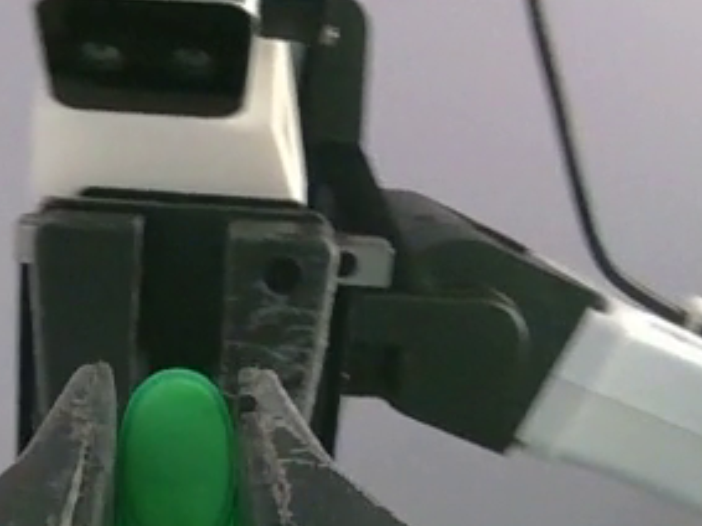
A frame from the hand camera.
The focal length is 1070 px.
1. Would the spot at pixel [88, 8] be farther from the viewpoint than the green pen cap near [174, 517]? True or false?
True
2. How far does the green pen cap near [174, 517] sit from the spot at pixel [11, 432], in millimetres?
598
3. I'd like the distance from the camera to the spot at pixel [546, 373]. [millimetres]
321
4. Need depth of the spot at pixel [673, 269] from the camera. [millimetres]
712
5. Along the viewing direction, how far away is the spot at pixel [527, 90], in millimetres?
689
